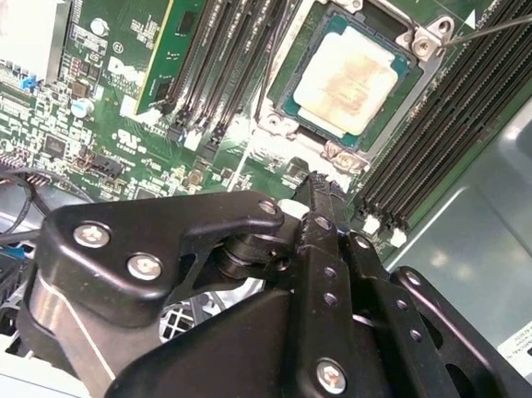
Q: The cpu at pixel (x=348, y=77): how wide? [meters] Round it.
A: 0.04
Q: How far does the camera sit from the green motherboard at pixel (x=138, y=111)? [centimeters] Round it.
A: 17
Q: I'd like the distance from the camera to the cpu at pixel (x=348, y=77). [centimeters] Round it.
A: 18
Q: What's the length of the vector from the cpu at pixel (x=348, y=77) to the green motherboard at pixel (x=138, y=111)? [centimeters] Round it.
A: 10
